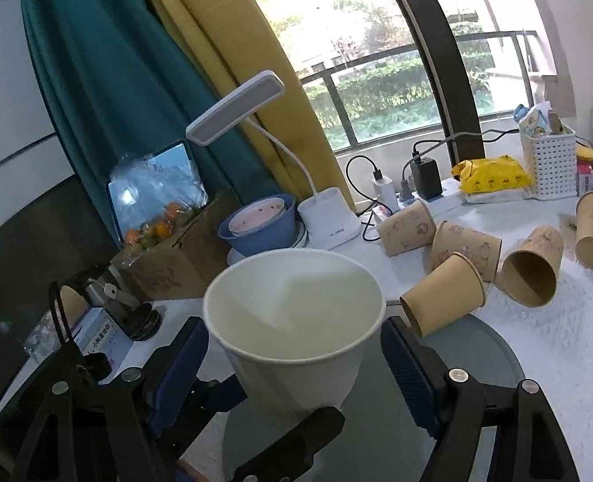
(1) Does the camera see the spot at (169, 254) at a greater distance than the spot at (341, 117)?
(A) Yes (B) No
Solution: (B) No
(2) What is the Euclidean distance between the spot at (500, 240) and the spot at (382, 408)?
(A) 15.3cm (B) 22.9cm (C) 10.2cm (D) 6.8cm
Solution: (B) 22.9cm
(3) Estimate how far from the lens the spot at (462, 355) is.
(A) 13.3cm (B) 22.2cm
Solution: (B) 22.2cm
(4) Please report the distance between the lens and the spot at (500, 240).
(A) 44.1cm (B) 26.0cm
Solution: (B) 26.0cm
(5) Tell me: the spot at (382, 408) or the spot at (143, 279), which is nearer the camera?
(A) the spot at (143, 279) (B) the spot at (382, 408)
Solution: (B) the spot at (382, 408)
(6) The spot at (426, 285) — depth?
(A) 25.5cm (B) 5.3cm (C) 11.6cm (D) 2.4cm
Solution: (A) 25.5cm
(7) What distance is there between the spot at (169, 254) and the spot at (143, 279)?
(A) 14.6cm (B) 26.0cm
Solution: (A) 14.6cm
